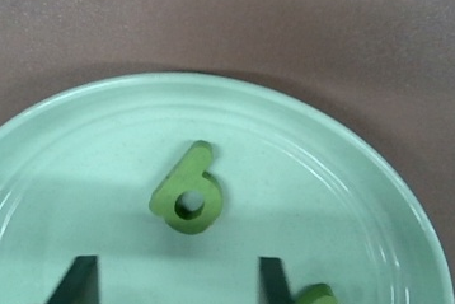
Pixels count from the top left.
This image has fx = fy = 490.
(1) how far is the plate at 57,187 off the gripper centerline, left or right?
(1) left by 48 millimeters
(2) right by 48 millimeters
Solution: 1
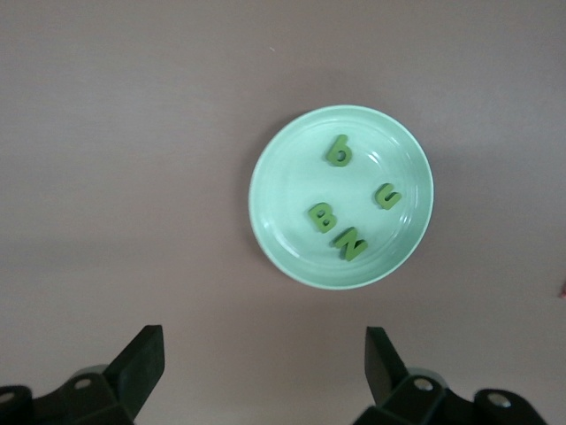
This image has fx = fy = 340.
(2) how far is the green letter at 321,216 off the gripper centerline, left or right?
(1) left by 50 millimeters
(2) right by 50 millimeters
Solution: 2
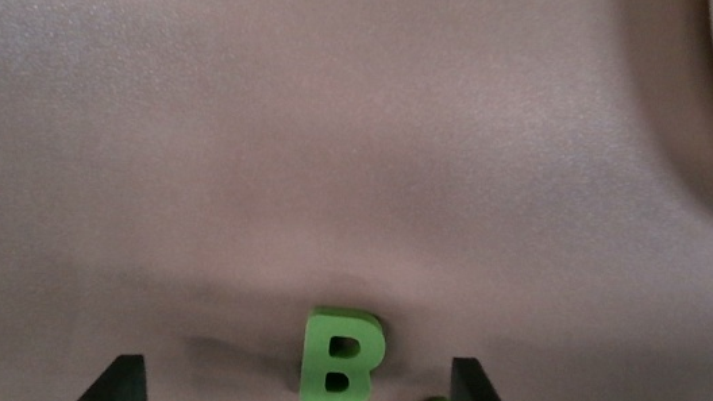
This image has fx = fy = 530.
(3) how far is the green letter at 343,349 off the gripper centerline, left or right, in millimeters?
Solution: right by 14 millimeters
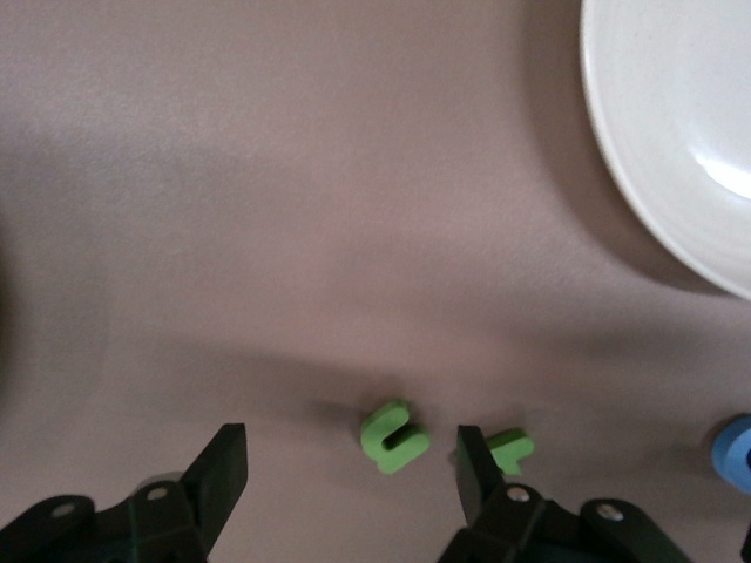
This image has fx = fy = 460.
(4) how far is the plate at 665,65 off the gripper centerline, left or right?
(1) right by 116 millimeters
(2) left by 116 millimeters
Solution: 1
